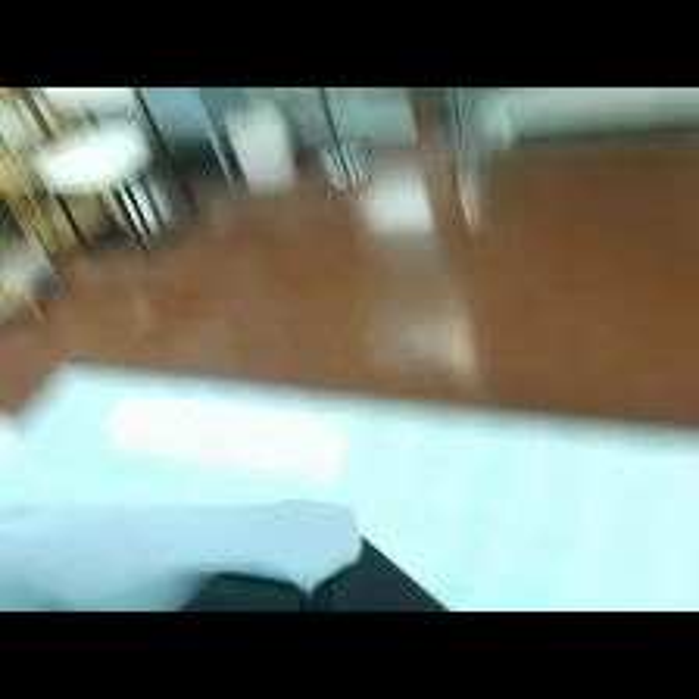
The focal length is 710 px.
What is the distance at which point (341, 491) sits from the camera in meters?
0.83

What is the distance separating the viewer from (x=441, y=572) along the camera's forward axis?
2.359 feet

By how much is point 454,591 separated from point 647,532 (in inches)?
7.57

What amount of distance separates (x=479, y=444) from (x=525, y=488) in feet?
0.26

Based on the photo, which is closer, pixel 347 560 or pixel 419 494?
pixel 347 560

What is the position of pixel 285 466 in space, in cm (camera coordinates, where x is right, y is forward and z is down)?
(-2.2, 88.0, 9.6)

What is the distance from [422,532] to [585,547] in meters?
0.16

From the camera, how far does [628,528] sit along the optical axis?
69.4 centimetres

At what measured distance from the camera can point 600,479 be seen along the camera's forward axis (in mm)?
740

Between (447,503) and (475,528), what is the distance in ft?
0.14

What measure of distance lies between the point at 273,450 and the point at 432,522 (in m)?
0.24

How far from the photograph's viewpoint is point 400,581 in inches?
5.69

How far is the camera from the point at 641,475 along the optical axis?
730mm

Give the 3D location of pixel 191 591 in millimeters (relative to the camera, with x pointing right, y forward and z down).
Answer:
(-21, 136, 39)

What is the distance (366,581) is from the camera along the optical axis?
14.4 centimetres

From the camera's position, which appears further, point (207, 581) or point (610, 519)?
point (610, 519)

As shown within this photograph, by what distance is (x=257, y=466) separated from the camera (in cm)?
89.4

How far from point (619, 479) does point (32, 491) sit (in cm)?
74.0

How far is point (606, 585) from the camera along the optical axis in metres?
0.66

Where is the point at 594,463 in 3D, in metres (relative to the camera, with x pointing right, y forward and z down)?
(0.307, 0.755, 0.079)

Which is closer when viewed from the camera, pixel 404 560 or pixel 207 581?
pixel 207 581
